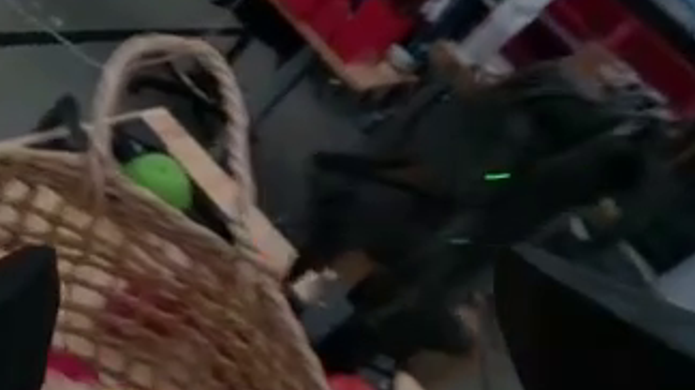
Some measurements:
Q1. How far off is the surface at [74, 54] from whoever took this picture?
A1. 250.2cm

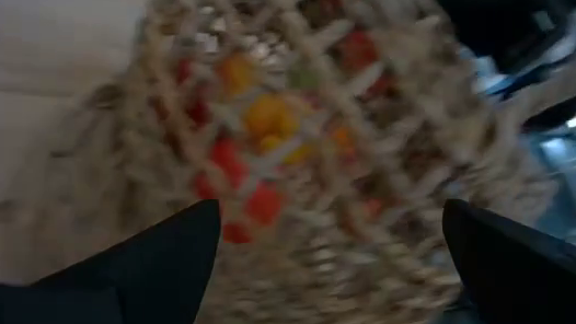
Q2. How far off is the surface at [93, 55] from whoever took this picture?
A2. 26.3cm

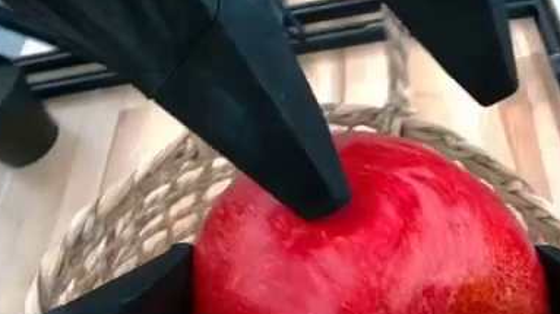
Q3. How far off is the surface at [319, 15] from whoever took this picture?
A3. 62.2cm

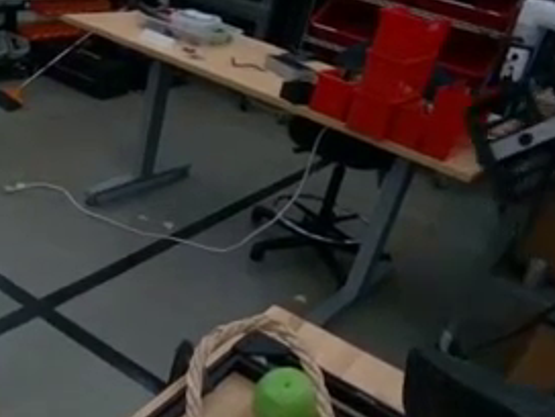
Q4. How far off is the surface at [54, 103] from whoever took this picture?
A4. 415.9cm

